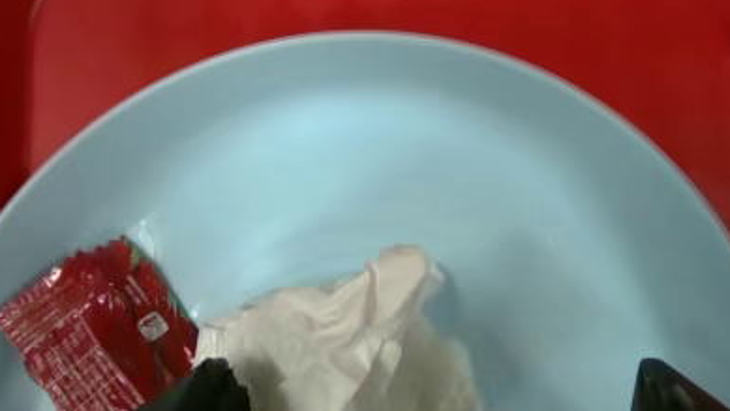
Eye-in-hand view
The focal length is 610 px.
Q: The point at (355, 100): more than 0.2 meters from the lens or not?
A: no
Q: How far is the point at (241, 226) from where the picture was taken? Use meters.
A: 0.154 meters
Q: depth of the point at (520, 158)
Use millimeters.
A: 146 millimeters
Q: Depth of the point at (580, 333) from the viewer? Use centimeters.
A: 14.5 centimeters
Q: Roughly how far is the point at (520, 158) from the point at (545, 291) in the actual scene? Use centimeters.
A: 3.3 centimeters
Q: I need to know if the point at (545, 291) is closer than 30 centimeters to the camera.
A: yes
